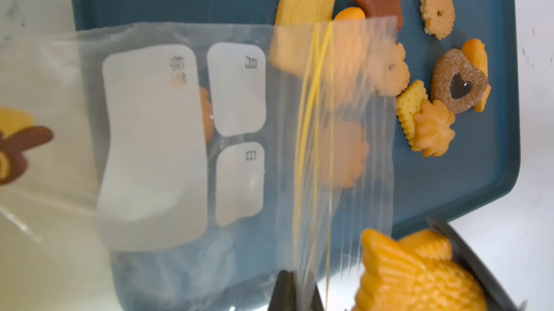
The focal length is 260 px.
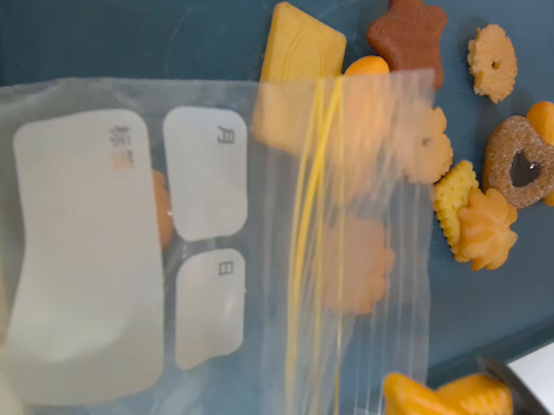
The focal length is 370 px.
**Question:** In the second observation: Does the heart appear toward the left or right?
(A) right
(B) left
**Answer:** (A)

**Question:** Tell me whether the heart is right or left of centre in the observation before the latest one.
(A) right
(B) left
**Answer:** (A)

